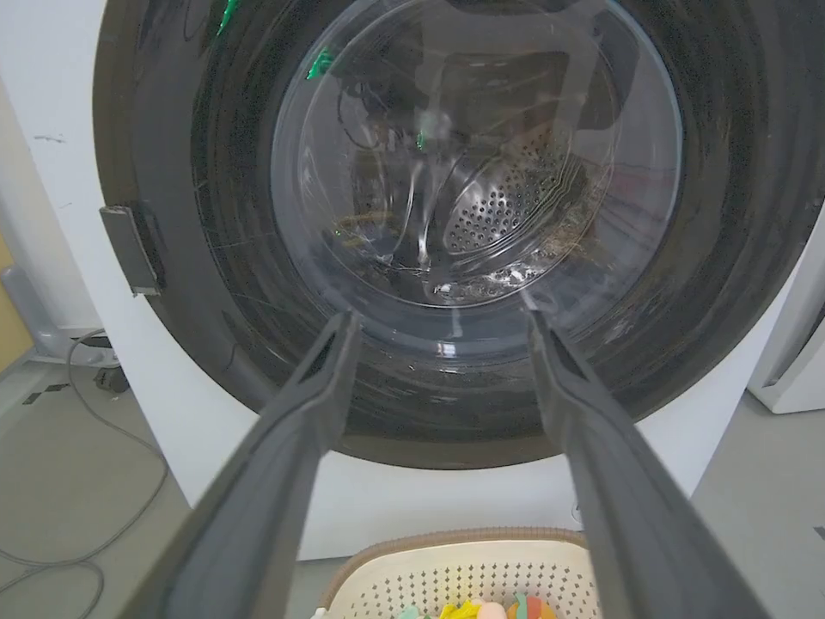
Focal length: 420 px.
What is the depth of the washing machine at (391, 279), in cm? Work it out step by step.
Physical size ≈ 54.5 cm
Edges: (82, 279), (788, 279)
Size in pixels = 788 - 82 = 706 px
Distance from the camera = focal length * physical size / size in pixels = 420 * 54.5 / 706 = 32.4 cm
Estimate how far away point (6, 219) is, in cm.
77.2
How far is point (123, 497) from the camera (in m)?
0.64
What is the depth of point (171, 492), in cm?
64.5
